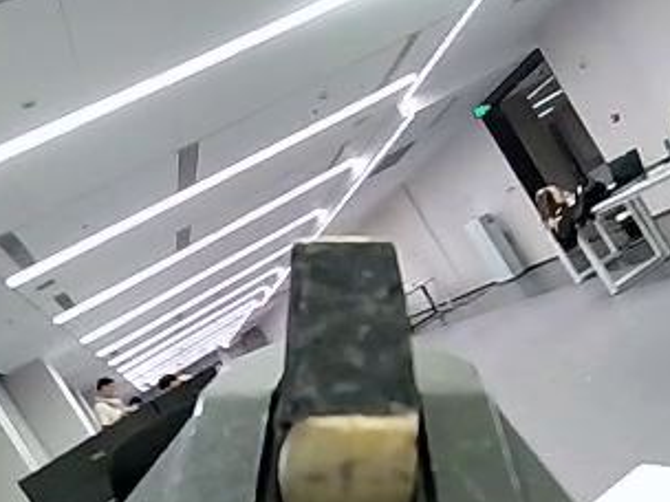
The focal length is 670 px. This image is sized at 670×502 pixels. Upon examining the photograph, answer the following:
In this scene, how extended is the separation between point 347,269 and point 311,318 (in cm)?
1.1

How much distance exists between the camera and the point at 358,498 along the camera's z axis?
0.067 m

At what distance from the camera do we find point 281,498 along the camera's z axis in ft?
0.222

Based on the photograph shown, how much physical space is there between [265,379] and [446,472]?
0.024 metres

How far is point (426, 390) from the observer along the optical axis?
0.244 feet

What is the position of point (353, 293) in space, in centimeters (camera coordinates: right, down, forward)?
(0.2, 0.5, 8.1)

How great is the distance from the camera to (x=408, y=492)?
0.067 meters

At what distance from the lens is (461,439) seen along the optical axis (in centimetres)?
6.8

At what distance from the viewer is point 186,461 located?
6.6 cm

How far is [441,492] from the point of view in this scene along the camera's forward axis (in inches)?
2.42

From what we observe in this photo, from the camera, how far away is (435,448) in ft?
0.217

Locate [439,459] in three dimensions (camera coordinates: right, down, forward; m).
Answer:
(0.010, 0.021, 0.065)

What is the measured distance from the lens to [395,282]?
0.272 ft

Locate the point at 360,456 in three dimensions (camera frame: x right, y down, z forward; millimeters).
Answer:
(3, 21, 66)
